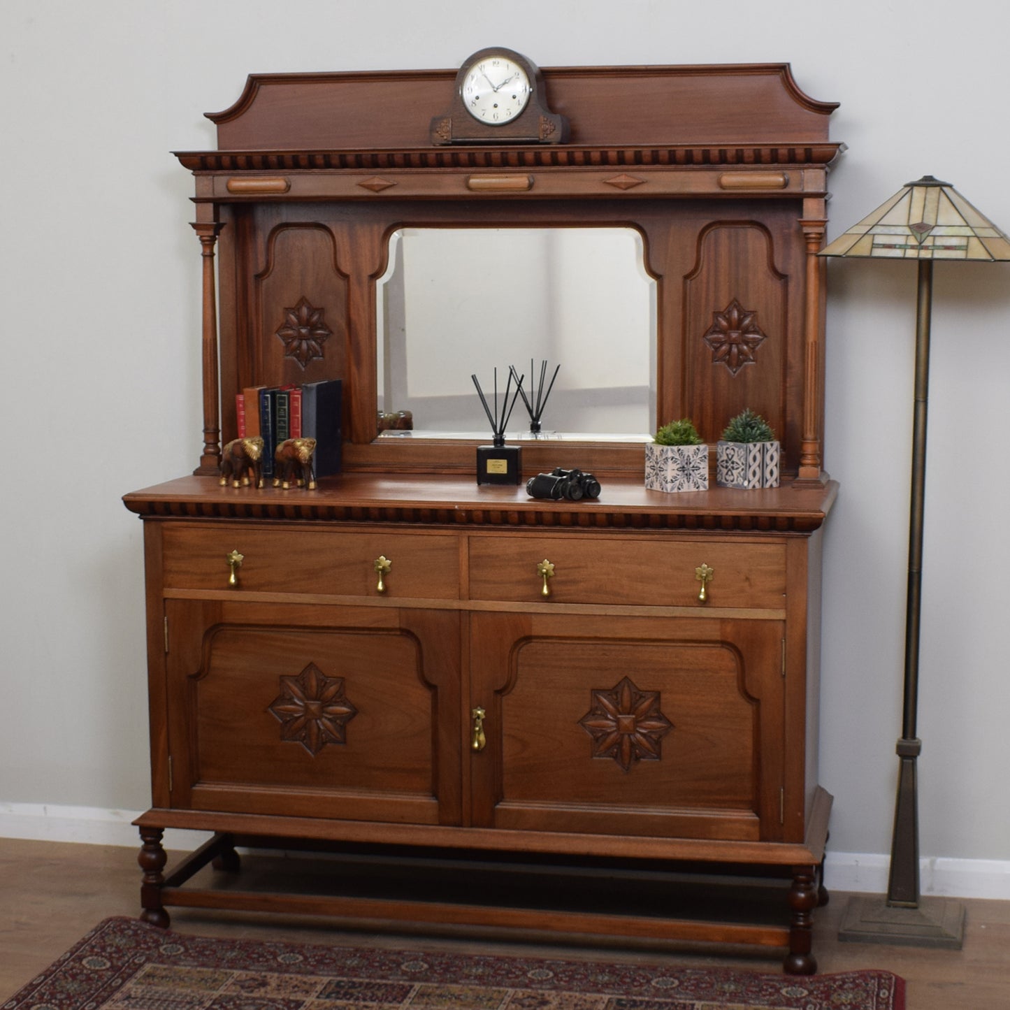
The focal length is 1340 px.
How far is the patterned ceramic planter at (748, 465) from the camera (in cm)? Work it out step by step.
Edges: (716, 464), (779, 464)
Physical size: about 14.5 cm
Size in pixels = 779 - 716 = 63 px
Depth = focal length * physical size / size in pixels = 1340 * 14.5 / 63 = 308.4 cm
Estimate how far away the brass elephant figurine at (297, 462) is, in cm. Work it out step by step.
Edges: (289, 438), (289, 488)
Physical size: about 11.7 cm
Size in pixels = 488 - 438 = 50 px
Depth = focal length * physical size / size in pixels = 1340 * 11.7 / 50 = 313.6 cm
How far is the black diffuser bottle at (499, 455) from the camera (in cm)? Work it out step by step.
Edges: (495, 367), (501, 484)
Physical size: about 28.0 cm
Size in pixels = sqrt((501 - 495)^2 + (484 - 367)^2) = 117 px
Depth = focal length * physical size / size in pixels = 1340 * 28.0 / 117 = 320.7 cm
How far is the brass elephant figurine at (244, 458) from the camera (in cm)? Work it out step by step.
Edges: (240, 438), (240, 486)
Physical size: about 11.6 cm
Size in pixels = 486 - 438 = 48 px
Depth = focal length * physical size / size in pixels = 1340 * 11.6 / 48 = 323.8 cm
